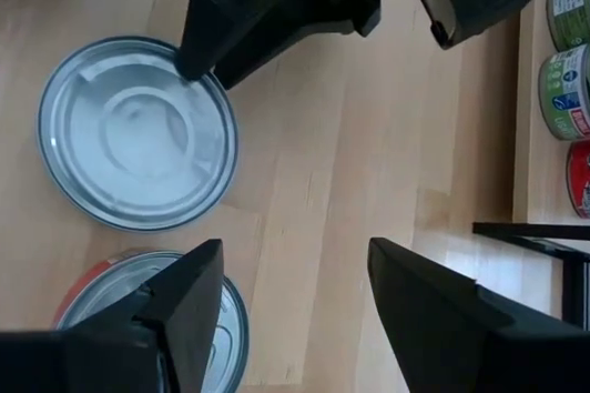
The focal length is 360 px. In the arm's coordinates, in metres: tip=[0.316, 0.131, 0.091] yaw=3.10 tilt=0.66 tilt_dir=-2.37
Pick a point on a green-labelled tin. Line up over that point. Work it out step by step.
Green-labelled tin: pixel (565, 100)
Spot straight below the gripper: (190, 241)
Gap right in the image ≈ 0.313 m
Gap up in the image ≈ 0.119 m
Image right, in the arm's axes = (cos(yaw), sin(yaw)) = (cos(3.10), sin(3.10)) = (-0.999, 0.042)
Image up, in the arm's axes = (-sin(yaw), cos(yaw)) = (-0.042, -0.999)
Move = gap right · image right + gap up · image up = 0.313 · (-0.999, 0.042) + 0.119 · (-0.042, -0.999) = (-0.318, -0.106) m
New position = tip + move = (0.316, 0.131) + (-0.318, -0.106) = (-0.002, 0.025) m
Distance to move = √((-0.318)² + (-0.106)²) = 0.335 m
Lined up already (within 0.02 m)? 0.335 ≥ 0.02, so no
